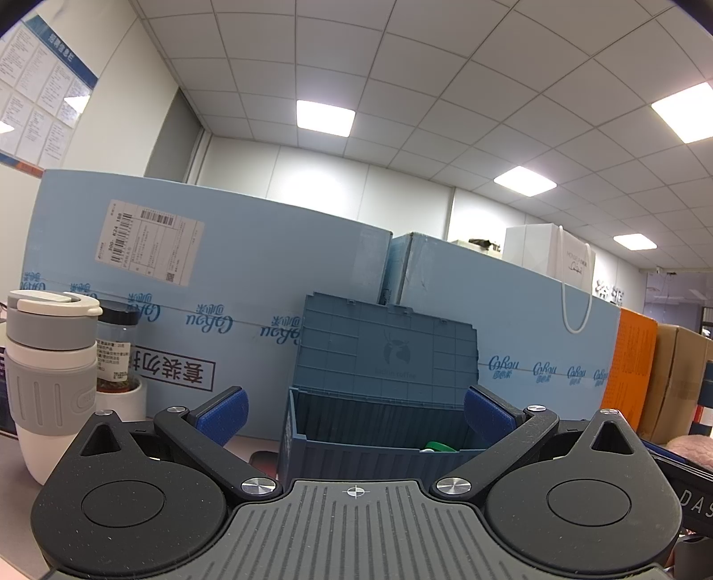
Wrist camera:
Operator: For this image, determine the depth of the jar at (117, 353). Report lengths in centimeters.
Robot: 24.9 cm
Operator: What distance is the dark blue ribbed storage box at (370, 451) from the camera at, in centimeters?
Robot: 20.5 cm
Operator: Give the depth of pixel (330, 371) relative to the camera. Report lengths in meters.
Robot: 0.311 m
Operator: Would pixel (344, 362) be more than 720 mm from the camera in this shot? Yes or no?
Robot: No
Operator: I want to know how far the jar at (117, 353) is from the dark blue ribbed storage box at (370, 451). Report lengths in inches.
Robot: 9.5 in
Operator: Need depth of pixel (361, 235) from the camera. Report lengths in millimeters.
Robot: 373 mm
